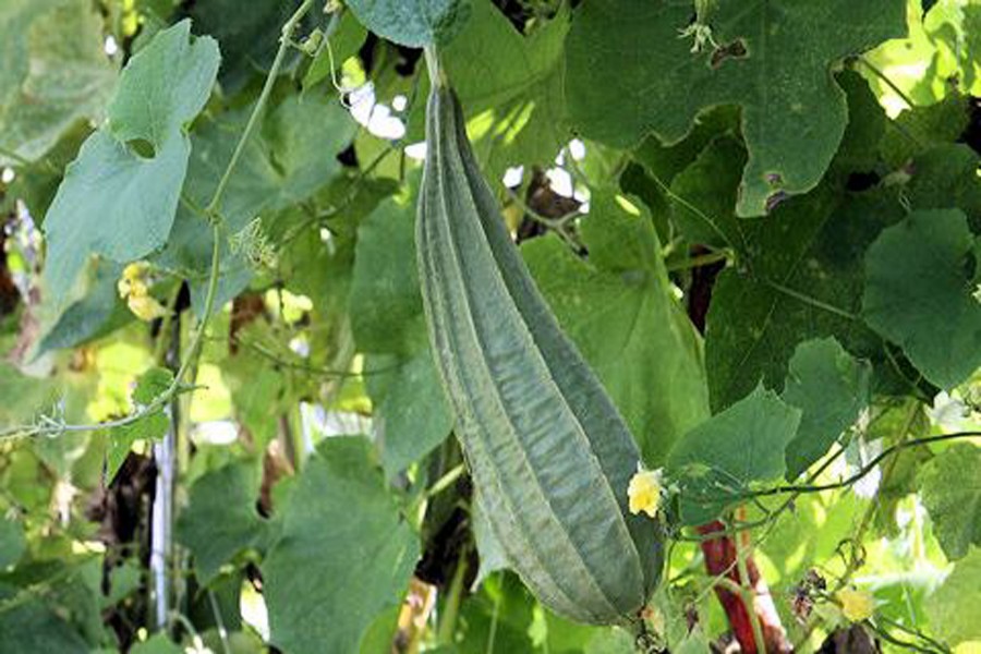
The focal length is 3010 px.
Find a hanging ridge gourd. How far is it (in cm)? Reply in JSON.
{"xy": [525, 401], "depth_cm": 147.2}
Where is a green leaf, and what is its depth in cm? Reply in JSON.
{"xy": [131, 160], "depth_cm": 161.8}
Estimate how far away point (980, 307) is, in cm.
161.7
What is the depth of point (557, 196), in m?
2.164
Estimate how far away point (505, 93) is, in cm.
185.6
